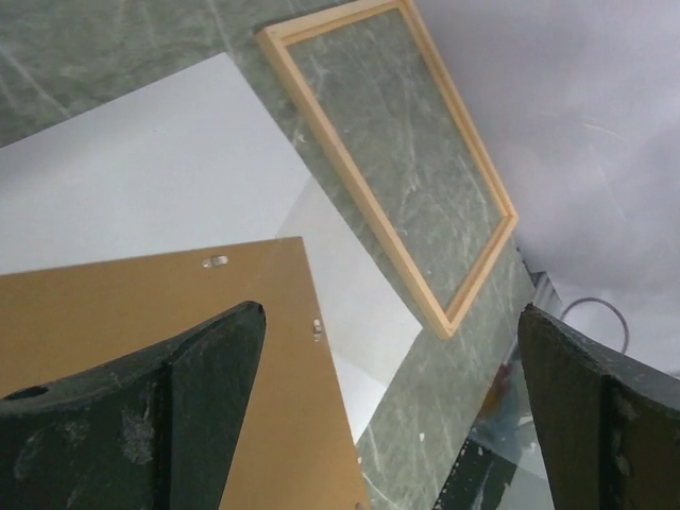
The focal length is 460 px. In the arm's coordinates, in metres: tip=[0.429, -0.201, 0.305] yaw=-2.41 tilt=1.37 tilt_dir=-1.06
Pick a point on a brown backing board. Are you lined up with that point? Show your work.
Brown backing board: at (52, 321)
Spot straight below the gripper: (109, 379)
Error right in the picture ≈ -0.044 m
Error up in the picture ≈ 0.034 m
Picture right, in the arm's axes = (cos(yaw), sin(yaw)) = (cos(-2.41), sin(-2.41)) = (-0.744, -0.668)
Picture up, in the arm's axes = (-sin(yaw), cos(yaw)) = (0.668, -0.744)
Move = error right × picture right + error up × picture up = -0.044 × (-0.744, -0.668) + 0.034 × (0.668, -0.744) = (0.055, 0.004) m
New position = tip + move = (0.429, -0.201) + (0.055, 0.004) = (0.484, -0.197) m
Distance to move = √(0.055² + 0.004²) = 0.055 m
Lined up (within 0.02 m)? 0.055 ≥ 0.02, so no
